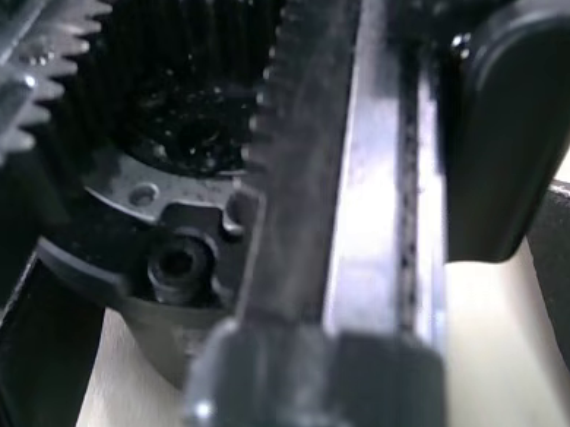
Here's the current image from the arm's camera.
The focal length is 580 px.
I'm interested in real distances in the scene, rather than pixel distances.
What's the spatial distance between point (184,426) and point (120,111)?
5 cm
How much is the distance from point (488,370) to point (515,275)?
2 cm
Estimate the camera's range to point (44,345).
7 cm
Work out how far point (515,275) is from the camera's viewpoint.
10 cm
Estimate depth: point (184,426).
9 cm
